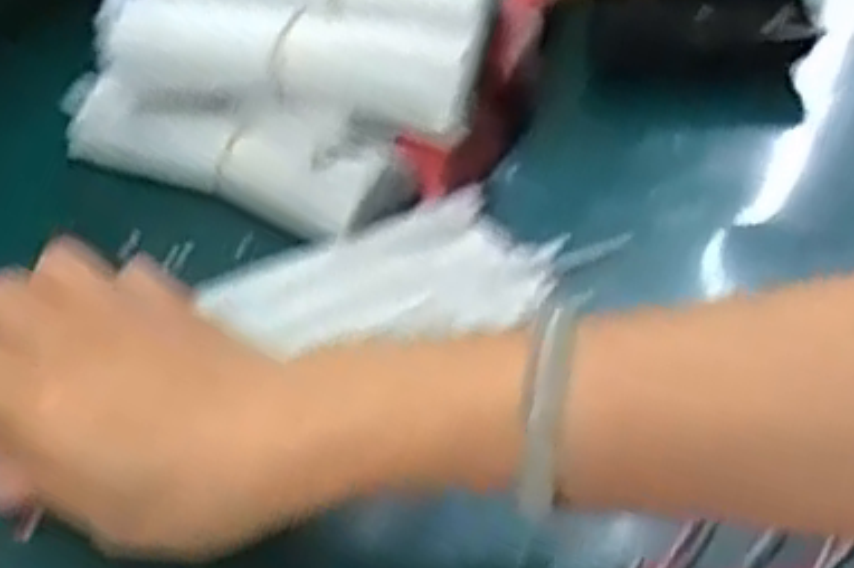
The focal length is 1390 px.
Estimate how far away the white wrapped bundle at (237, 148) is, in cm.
57.1
